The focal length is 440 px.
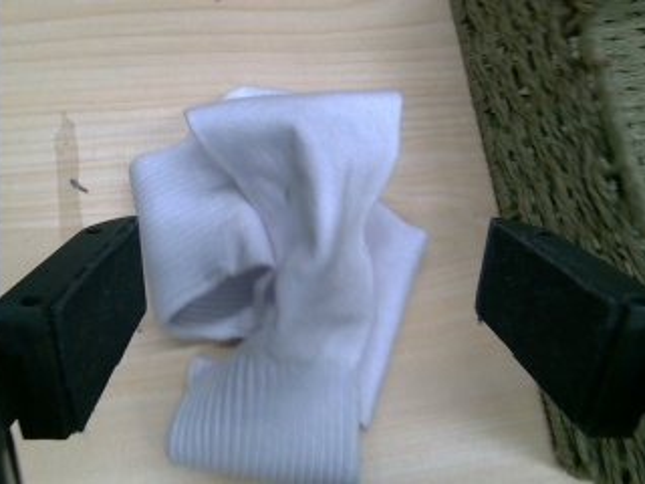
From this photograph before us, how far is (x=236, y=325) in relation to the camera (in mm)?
178

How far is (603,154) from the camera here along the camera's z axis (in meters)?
0.163

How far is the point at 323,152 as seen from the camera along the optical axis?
0.148 m

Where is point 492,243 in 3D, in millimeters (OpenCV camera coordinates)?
(37, 0, 100)

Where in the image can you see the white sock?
(281, 273)

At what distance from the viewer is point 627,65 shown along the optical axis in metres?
0.249

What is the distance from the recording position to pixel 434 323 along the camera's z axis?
205 millimetres

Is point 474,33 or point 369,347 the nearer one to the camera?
point 369,347

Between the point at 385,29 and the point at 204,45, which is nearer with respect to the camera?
the point at 204,45

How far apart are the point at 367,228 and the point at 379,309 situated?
36 mm

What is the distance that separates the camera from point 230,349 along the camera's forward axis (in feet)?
0.610

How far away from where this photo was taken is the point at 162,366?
7.06 inches

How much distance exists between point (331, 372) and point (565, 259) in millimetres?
101

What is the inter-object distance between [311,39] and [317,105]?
0.313ft

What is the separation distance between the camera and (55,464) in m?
0.164

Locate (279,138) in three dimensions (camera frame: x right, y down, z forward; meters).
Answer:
(-0.015, -0.035, 0.148)

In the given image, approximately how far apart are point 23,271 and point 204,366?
89 mm

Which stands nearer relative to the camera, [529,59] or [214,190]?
[214,190]
